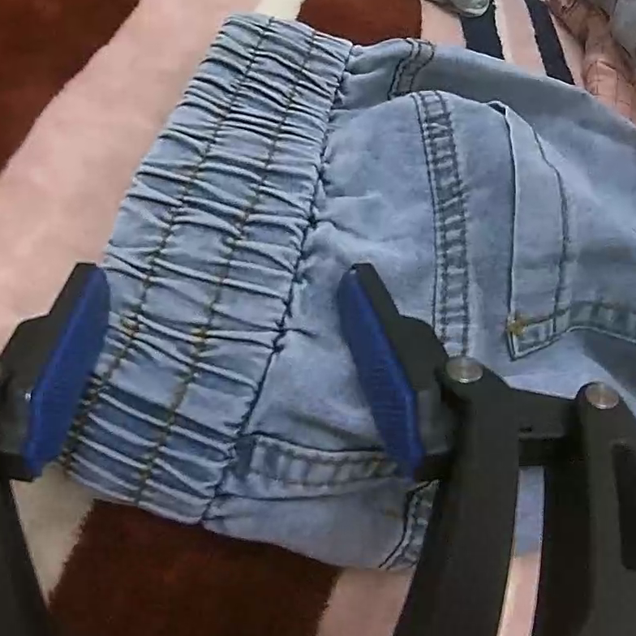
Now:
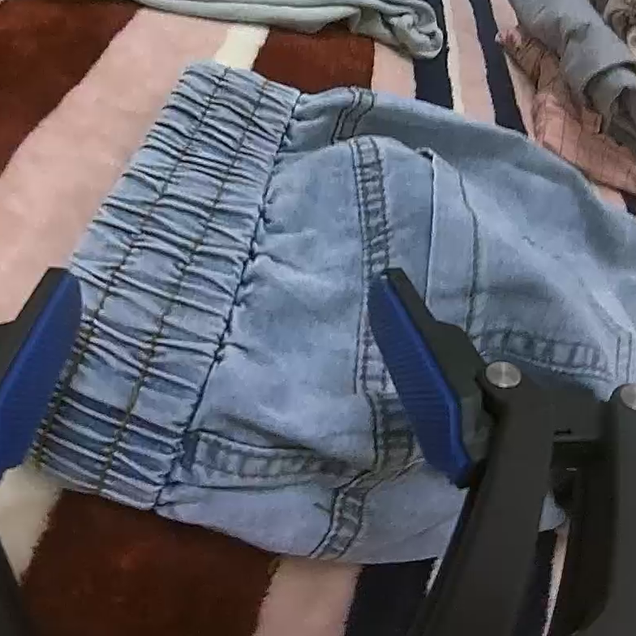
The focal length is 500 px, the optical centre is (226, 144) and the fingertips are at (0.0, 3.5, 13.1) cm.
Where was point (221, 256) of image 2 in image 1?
[276, 225]
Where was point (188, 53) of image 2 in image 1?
[224, 9]
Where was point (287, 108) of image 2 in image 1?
[340, 59]
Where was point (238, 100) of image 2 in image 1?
[285, 51]
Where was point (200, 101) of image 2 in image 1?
[244, 54]
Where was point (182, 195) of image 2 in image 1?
[228, 157]
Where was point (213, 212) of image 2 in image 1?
[265, 174]
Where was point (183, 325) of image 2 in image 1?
[236, 313]
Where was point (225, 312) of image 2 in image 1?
[283, 293]
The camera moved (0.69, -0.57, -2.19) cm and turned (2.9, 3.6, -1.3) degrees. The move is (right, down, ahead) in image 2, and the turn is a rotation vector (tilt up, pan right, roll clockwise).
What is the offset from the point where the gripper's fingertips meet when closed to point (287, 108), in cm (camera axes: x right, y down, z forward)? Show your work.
Match in image 1: (340, 59)
Lens distortion: too large to triangulate
Depth by eye ~ 20.9 cm
Right of the camera = (x - centre x) * depth / focal length = (287 - 226) * 20.9 / 500 = 2.5 cm
Down from the camera = (y - centre y) * depth / focal length = (108 - 144) * 20.9 / 500 = -1.5 cm
From the fingertips = (right, down, depth) - fingertips = (2.5, -1.5, 20.9) - (0.0, 3.5, 13.1) = (2.5, -5.0, 7.8) cm
Would the fingertips close on that exact spot? no
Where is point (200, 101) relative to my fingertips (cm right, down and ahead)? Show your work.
Match in image 1: (244, 54)
Lens distortion: small
With the camera's turn undone = (244, 54) rotated by (-2.9, -3.6, 1.3) degrees = (214, 80)
Shift in y = 80 - 101 = -21 px
Pixels from centre = 80 - 144 = -64 px
Depth = (focal length * move down - pixels from centre * move ahead) / shift = (500 * (-0.57) - (-64) * (-2.19)) / (-21) = (-285 - 140.16) / (-21) = -425.16 / (-21) = 20.2 cm
Right of the camera = (x - centre x) * depth / focal length = (200 - 226) * 20.2 / 500 = -1.1 cm
Down from the camera = (y - centre y) * depth / focal length = (101 - 144) * 20.2 / 500 = -1.7 cm
From the fingertips = (right, down, depth) - fingertips = (-1.1, -1.7, 20.2) - (0.0, 3.5, 13.1) = (-1.1, -5.2, 7.1) cm
Would the fingertips close on that exact spot? no
